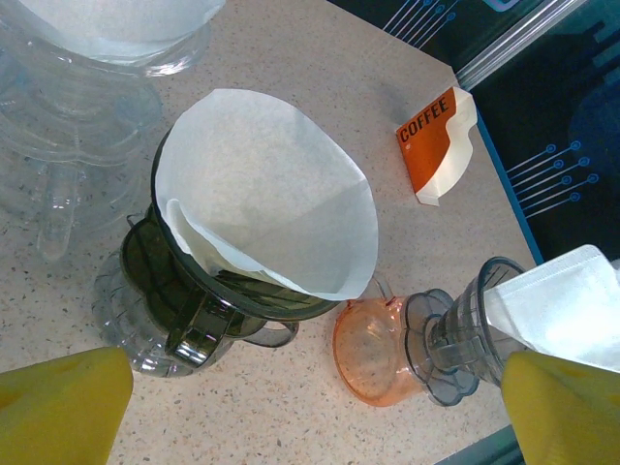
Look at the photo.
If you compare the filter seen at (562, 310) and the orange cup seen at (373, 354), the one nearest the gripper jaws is the filter.
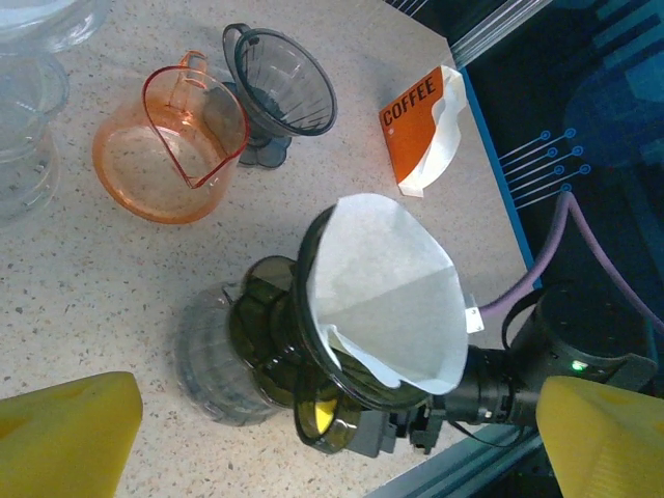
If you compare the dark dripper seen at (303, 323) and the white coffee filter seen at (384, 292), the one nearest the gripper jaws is the dark dripper.
